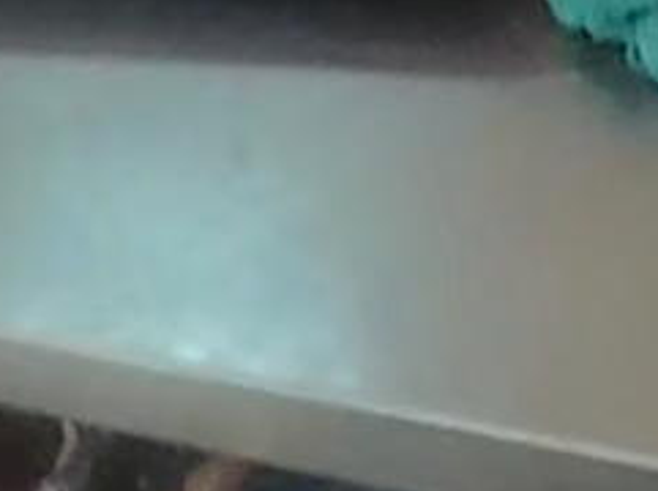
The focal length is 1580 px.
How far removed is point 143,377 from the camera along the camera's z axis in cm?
51.3

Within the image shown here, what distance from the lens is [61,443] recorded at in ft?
1.986

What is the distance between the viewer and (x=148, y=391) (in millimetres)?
513

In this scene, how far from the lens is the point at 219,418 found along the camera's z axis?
0.507 metres

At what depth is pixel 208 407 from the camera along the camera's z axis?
508 millimetres

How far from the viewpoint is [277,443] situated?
1.656ft
